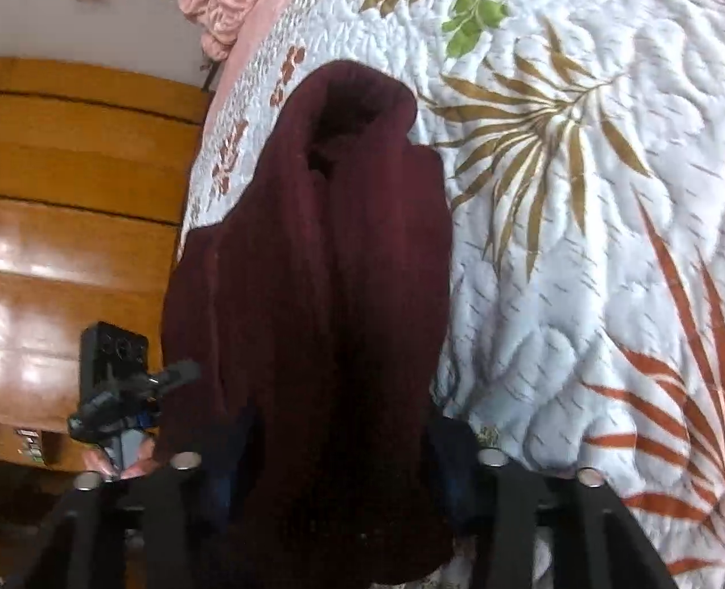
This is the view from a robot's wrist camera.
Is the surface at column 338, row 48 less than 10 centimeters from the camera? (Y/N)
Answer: N
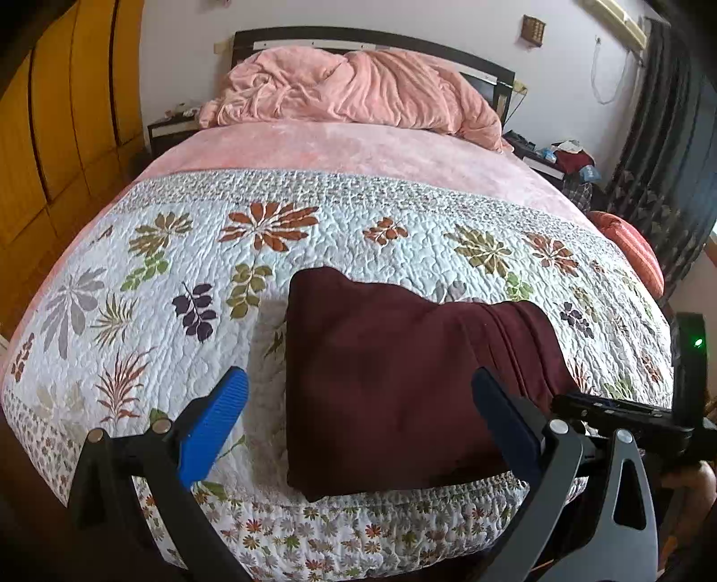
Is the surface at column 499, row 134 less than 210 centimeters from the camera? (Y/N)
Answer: Y
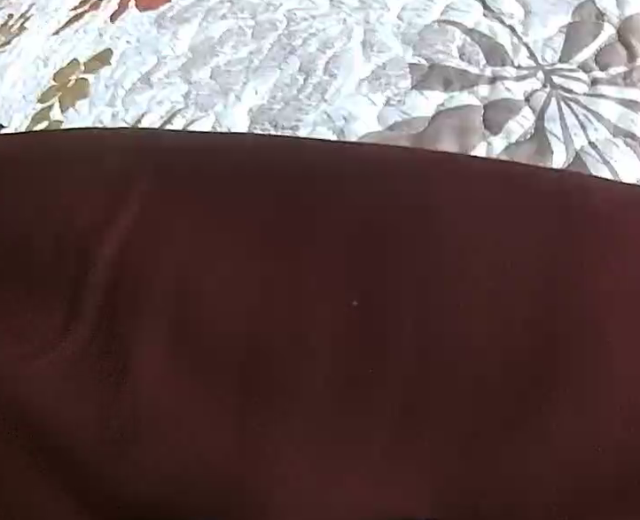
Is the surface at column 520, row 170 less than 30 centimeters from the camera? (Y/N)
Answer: Y
